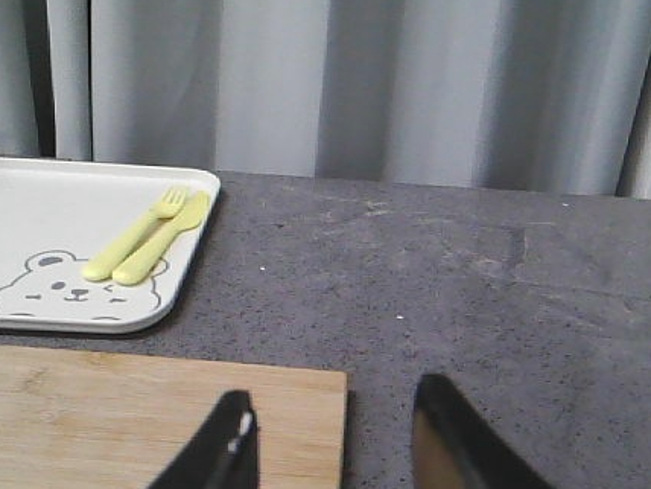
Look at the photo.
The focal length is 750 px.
Q1. Okay, the point at (358, 384) versus the point at (566, 227): which one's closer to the camera?
Options: the point at (358, 384) | the point at (566, 227)
A1. the point at (358, 384)

Q2. The point at (513, 258) or the point at (574, 395): which one is farther away from the camera?
Options: the point at (513, 258) | the point at (574, 395)
A2. the point at (513, 258)

Q3. What depth does the camera see the point at (593, 299) at?
Options: 31.6 centimetres | 55.6 centimetres | 172.9 centimetres | 98.1 centimetres
A3. 55.6 centimetres

Q4. I want to know how far the point at (384, 364) is from the point at (513, 258).
Options: 8.9 centimetres | 19.2 centimetres | 41.5 centimetres
A4. 19.2 centimetres

Q5. In this picture, how far from the camera is the point at (384, 364)?
Options: 24.1 centimetres | 47.2 centimetres
A5. 47.2 centimetres

Q6. For this image, determine the depth of the point at (592, 479).
Options: 39.4 centimetres | 68.3 centimetres
A6. 39.4 centimetres

